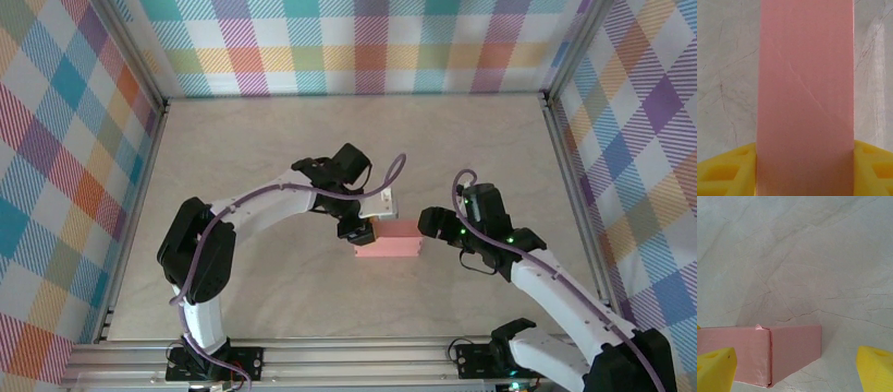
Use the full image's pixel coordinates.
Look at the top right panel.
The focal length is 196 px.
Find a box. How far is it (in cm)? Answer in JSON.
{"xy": [805, 73], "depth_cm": 8.1}
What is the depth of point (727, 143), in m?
0.17
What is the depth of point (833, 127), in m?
0.08
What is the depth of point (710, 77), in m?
0.18
